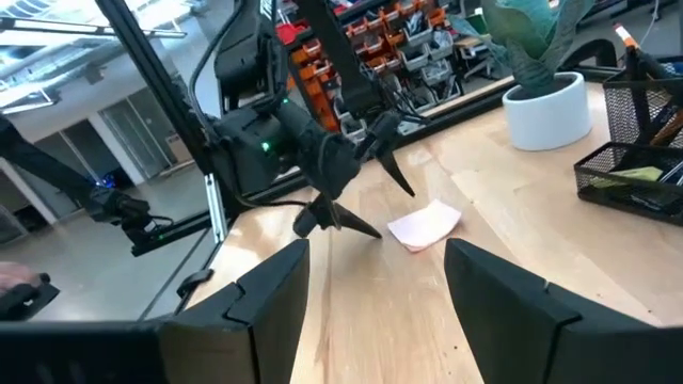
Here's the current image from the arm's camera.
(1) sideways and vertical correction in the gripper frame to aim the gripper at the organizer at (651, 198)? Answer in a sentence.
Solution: It's 248 millimeters right and 49 millimeters down in the gripper's frame.
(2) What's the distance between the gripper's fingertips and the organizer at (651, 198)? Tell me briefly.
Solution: Around 306 millimeters, I'd say.
